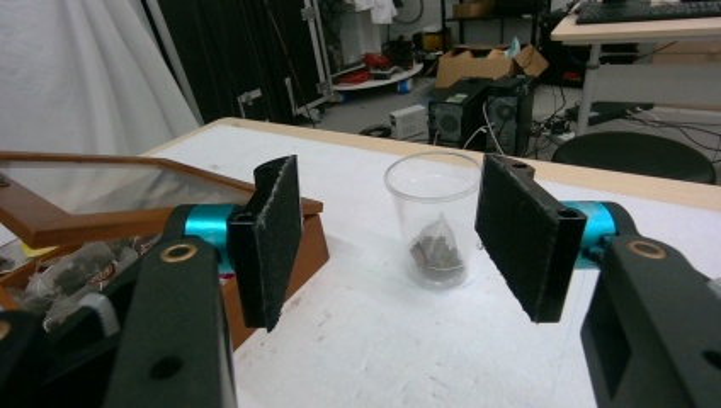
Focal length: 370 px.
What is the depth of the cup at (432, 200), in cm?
29.4
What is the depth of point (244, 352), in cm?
27.0
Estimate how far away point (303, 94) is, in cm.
246.3
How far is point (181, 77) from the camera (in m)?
1.828
